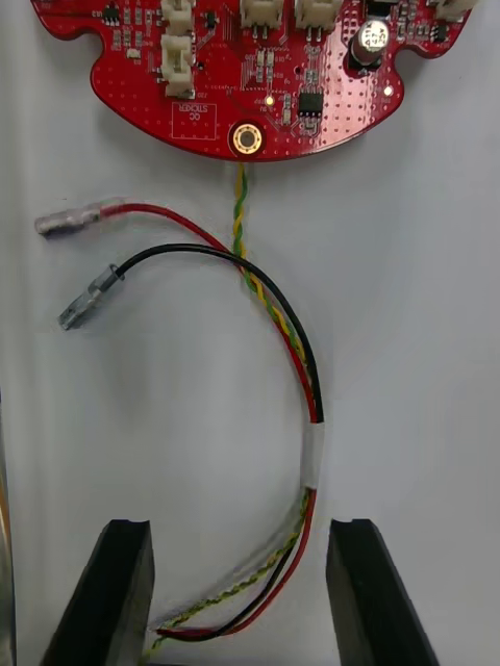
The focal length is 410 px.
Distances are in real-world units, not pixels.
Please estimate how far the spot at (x=240, y=167) lies from the spot at (x=464, y=541).
It comes to 14.3 centimeters.
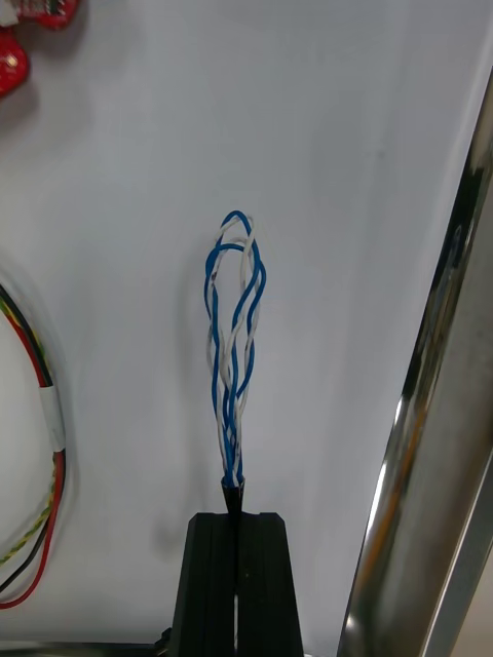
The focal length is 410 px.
Please estimate how far the spot at (x=198, y=366) lies from the spot at (x=75, y=294).
It comes to 4.3 centimeters.
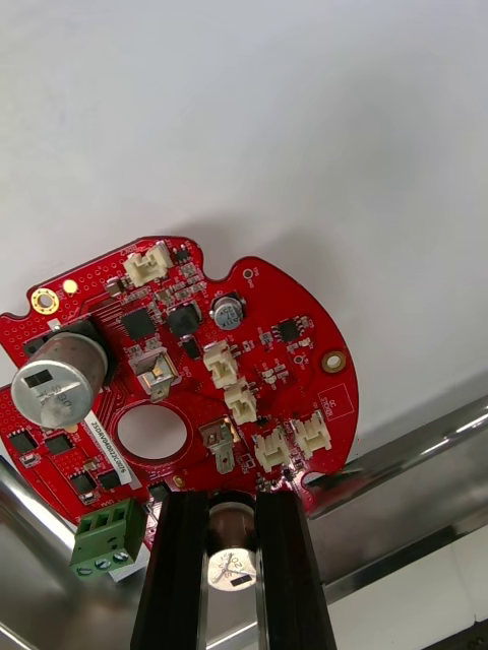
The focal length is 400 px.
Please estimate how far the spot at (x=74, y=77) lies from the spot at (x=117, y=410).
It comes to 8.4 centimeters.
